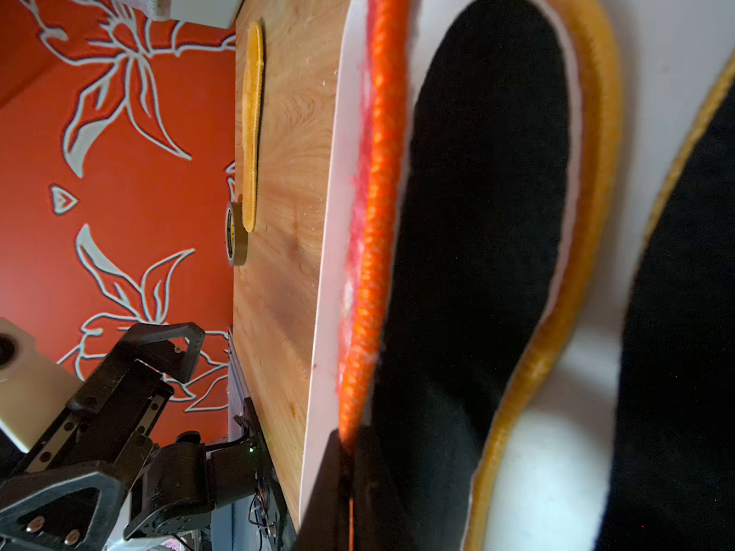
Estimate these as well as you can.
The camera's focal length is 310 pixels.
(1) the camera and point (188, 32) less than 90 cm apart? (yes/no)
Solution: Yes
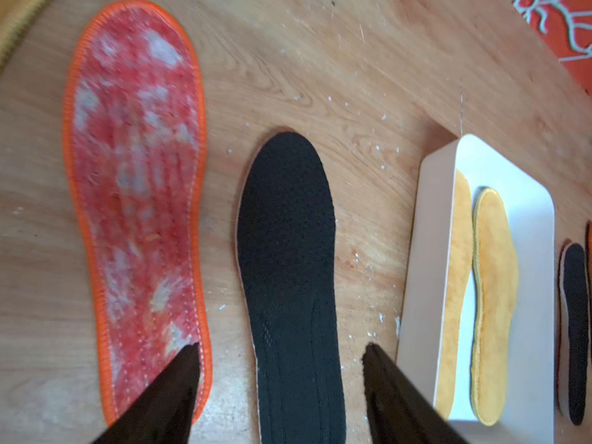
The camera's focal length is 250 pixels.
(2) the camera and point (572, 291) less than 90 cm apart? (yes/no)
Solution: Yes
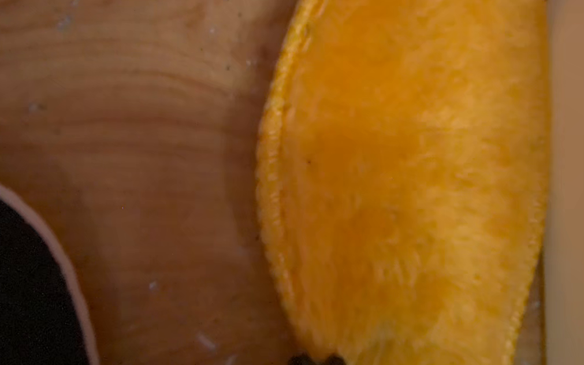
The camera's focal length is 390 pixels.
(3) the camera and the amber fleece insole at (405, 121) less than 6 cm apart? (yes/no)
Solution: No
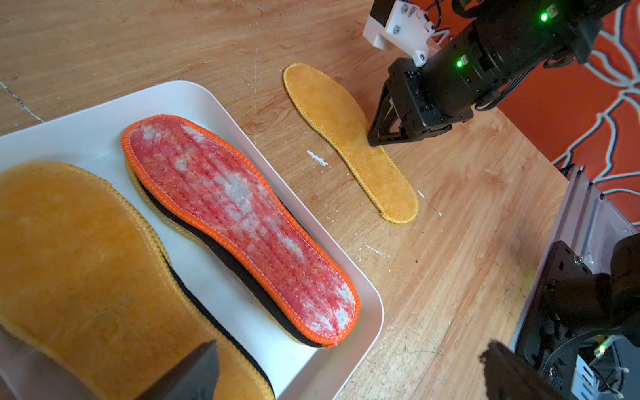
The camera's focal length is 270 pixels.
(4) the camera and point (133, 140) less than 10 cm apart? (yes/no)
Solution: No
